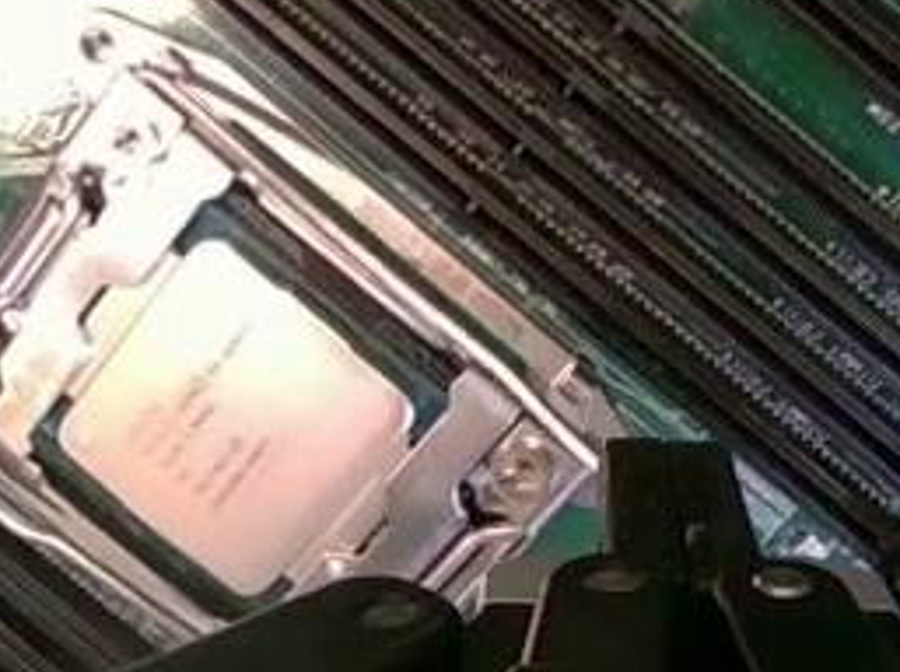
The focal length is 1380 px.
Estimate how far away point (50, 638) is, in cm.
21.1
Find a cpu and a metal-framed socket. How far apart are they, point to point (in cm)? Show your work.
Cpu: pixel (232, 418), depth ≈ 19.0 cm
Metal-framed socket: pixel (43, 295), depth ≈ 19.4 cm
Difference in the image plane ≈ 3.2 cm
Depth difference = 19.4 - 19.0 = 0.4 cm
Distance = sqrt(difference in the image plane^2 + depth difference^2) = sqrt(3.2^2 + 0.4^2) = 3.2 cm
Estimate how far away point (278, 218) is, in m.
0.185
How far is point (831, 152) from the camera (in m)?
0.174
